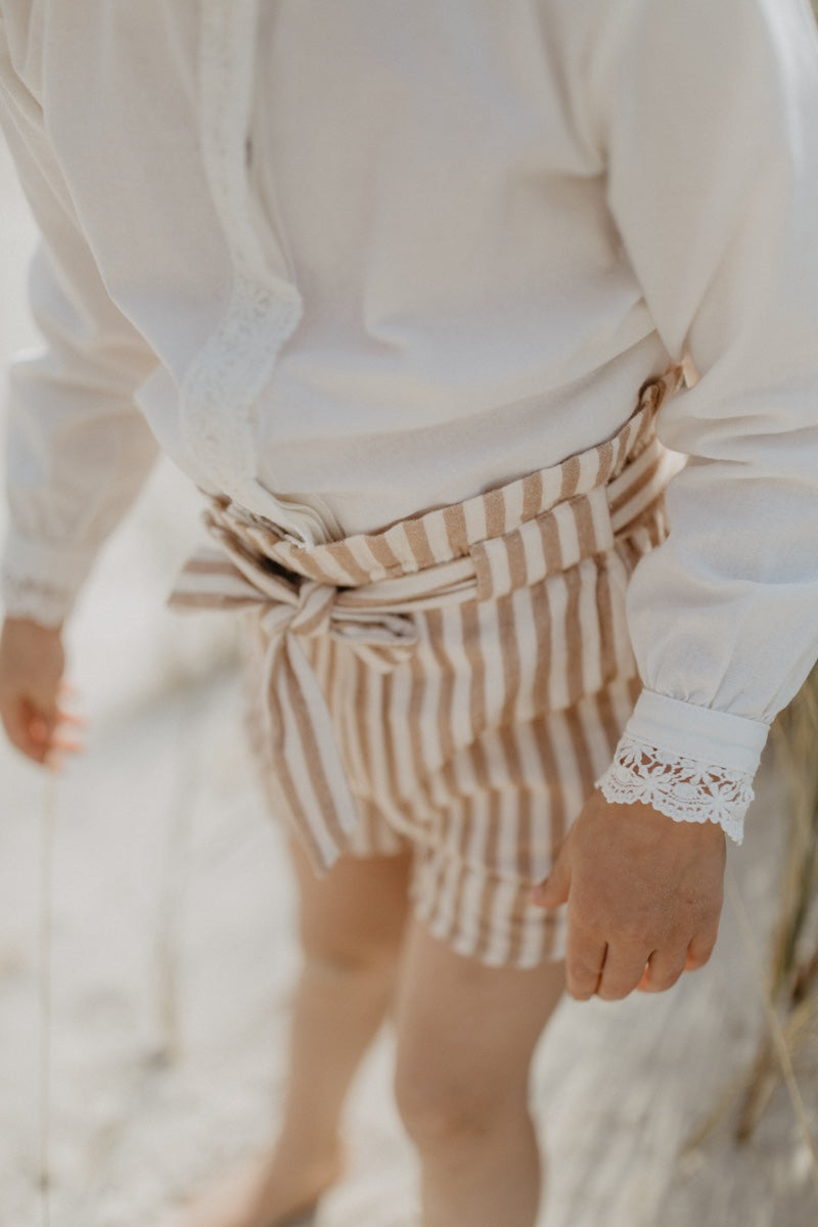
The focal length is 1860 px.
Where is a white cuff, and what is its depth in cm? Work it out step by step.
Location: (687, 762)
Opposite edges: (617, 748), (754, 775)
Apparent size = √((754 − 617)² + (775 − 748)²) = 140 px
Actual size ≈ 6.5 cm
Distance = focal length × actual size ÷ apparent size = 1860 × 6.5 ÷ 140 = 86.4 cm
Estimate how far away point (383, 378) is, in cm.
85.7
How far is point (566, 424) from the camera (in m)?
0.889
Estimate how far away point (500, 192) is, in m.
0.832
